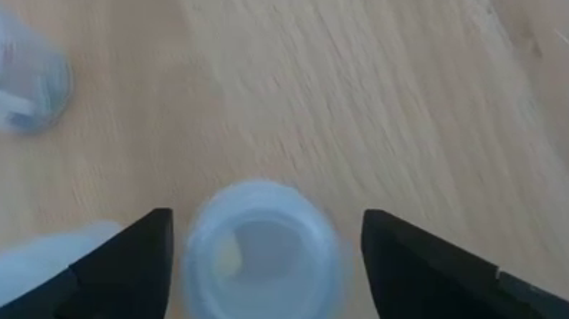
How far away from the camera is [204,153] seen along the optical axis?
0.150m

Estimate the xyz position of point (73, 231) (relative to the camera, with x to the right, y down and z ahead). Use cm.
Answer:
(-7.0, 2.4, 14.7)

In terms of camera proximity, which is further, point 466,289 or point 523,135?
point 523,135

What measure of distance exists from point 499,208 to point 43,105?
0.146m

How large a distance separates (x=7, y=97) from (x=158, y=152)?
4.9cm

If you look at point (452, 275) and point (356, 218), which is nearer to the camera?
point (452, 275)

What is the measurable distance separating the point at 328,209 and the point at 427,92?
0.049 meters

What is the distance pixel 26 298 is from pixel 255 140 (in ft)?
0.319

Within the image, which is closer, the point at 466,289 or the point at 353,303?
the point at 466,289

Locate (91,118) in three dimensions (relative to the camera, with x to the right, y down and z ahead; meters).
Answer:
(-0.064, -0.014, 0.148)

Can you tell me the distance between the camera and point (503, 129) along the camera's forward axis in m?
0.155

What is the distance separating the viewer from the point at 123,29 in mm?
148

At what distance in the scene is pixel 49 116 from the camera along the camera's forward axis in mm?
142

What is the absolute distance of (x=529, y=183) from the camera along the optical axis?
155mm

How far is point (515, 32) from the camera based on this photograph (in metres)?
0.201

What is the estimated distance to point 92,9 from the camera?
5.81 inches

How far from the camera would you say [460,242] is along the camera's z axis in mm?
154

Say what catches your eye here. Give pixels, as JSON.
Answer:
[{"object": "clear bottle", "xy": [261, 265]}]
